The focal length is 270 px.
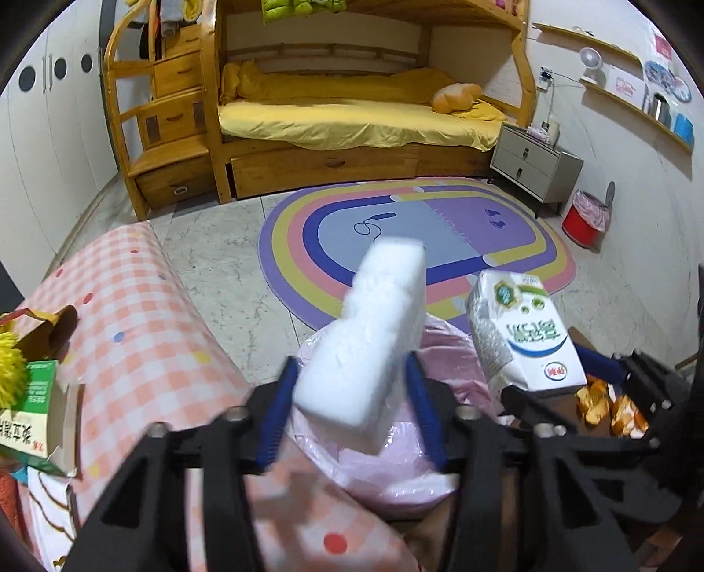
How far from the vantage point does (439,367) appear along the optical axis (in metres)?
0.414

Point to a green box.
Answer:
(31, 409)

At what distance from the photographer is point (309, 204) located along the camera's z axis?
110.6 centimetres

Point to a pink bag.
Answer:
[396,467]

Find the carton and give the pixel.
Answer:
(524, 335)

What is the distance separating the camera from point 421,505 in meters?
0.218

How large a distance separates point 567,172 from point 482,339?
165.8 centimetres

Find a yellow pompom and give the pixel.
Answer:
[9, 374]

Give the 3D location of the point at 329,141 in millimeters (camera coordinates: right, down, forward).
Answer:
(-93, -684, 1043)

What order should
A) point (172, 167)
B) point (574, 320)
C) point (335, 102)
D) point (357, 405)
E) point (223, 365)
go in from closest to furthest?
point (357, 405), point (223, 365), point (574, 320), point (172, 167), point (335, 102)

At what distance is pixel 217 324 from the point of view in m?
0.680

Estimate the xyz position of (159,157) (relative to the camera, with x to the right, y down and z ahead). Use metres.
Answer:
(-0.893, -0.650, 0.899)

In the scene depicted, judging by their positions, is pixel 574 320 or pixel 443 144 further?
pixel 443 144

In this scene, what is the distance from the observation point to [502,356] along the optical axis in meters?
0.147

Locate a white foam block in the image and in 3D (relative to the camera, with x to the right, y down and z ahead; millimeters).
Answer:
[374, 335], at (10, 16, 117)

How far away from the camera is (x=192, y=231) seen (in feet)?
3.151

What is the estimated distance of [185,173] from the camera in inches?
39.76

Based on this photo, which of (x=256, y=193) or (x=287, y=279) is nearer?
(x=287, y=279)

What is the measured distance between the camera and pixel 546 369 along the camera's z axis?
130mm

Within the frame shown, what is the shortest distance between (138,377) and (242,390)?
8.7 centimetres

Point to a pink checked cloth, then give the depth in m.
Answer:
(145, 321), 0.181 m

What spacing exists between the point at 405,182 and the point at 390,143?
0.242 m

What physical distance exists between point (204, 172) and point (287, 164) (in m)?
0.415
